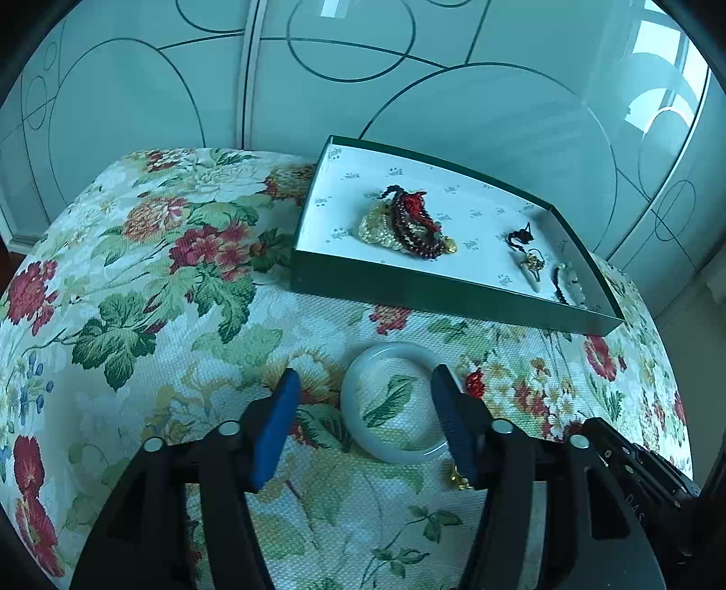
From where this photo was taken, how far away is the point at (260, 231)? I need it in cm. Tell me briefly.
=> The depth of the point at (260, 231) is 20.2 cm.
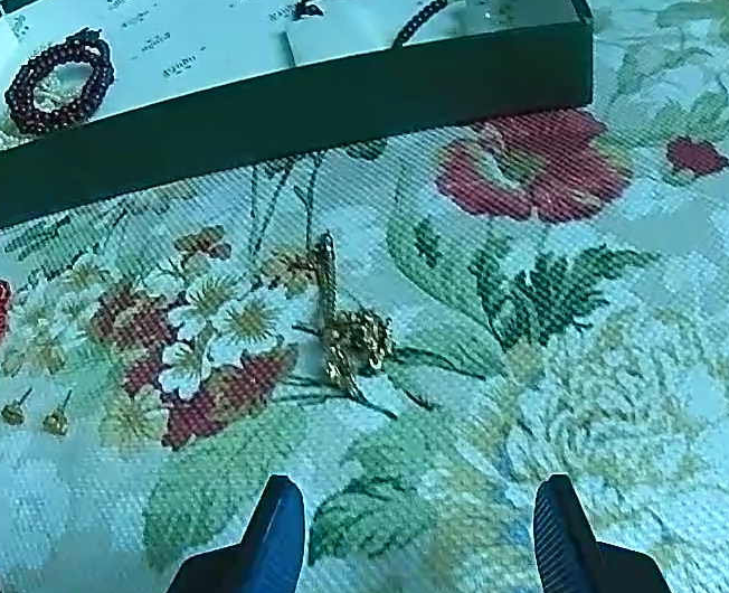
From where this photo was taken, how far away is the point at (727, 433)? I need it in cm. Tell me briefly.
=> The depth of the point at (727, 433) is 14.5 cm.
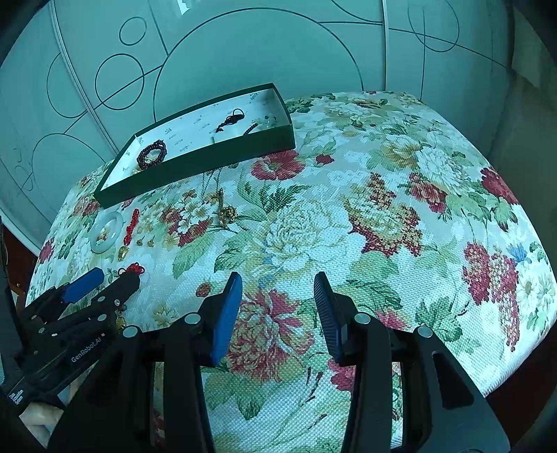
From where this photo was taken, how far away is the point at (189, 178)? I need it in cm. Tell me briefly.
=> The depth of the point at (189, 178) is 26.7 cm.
